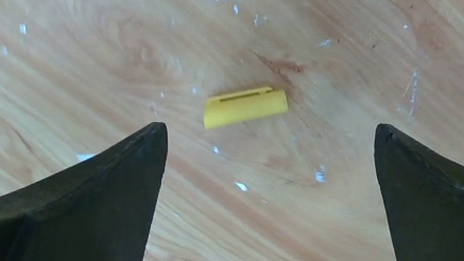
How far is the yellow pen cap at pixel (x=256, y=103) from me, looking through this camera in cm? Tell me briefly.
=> About 20.2 centimeters.
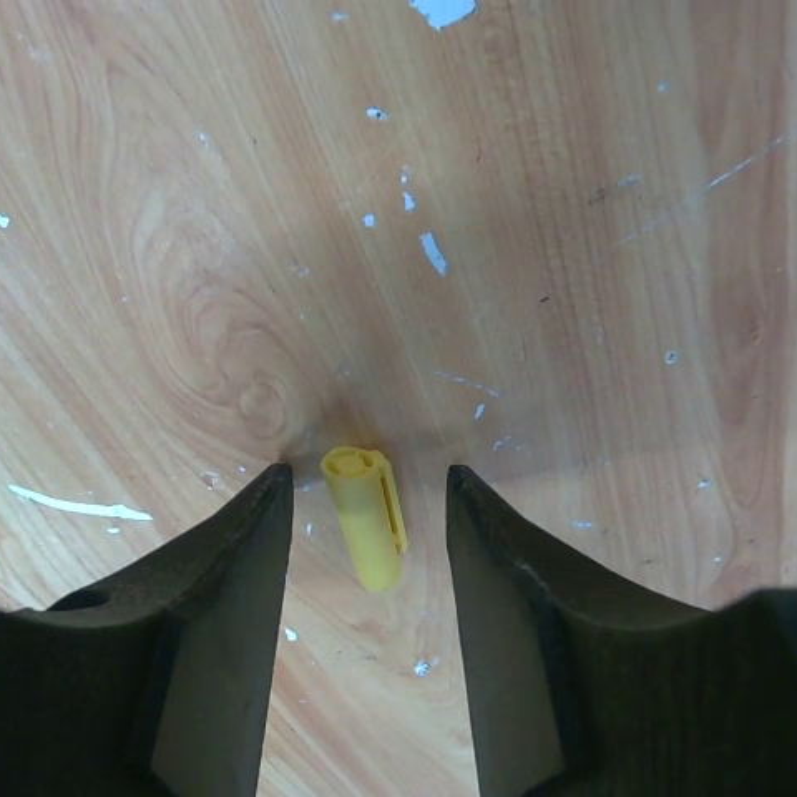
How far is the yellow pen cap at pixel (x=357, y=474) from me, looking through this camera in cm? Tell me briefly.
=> About 14.2 centimeters.
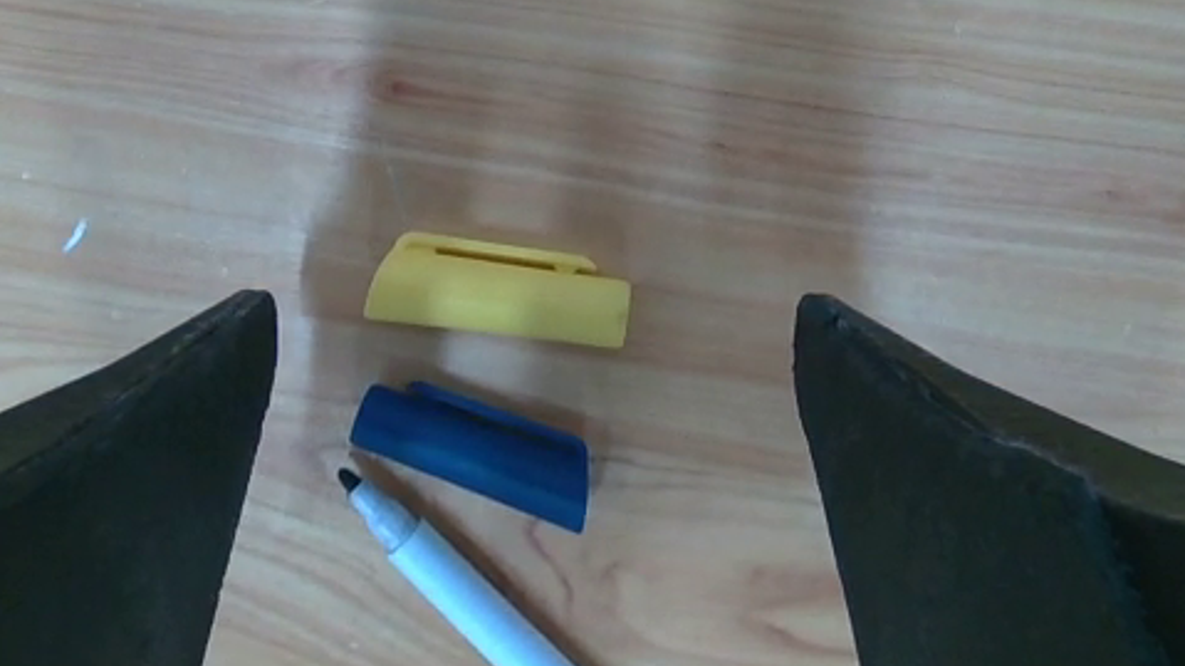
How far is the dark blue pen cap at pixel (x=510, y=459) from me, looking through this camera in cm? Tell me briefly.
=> About 15.9 centimeters.
